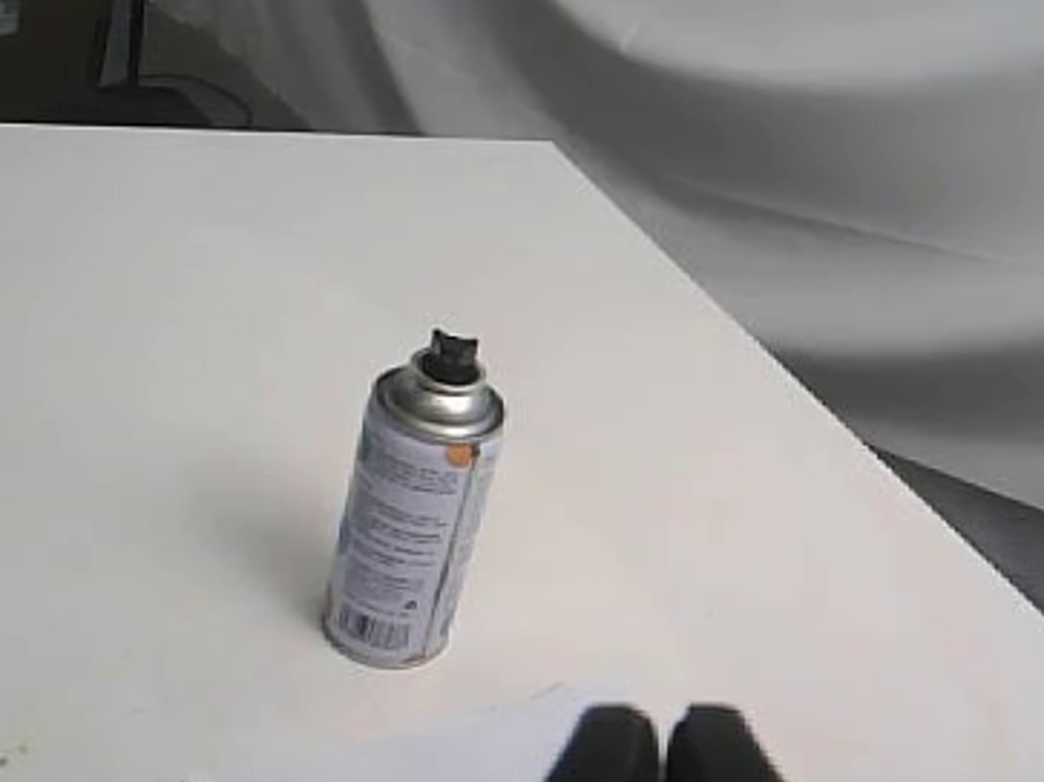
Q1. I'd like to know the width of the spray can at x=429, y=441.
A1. 55mm

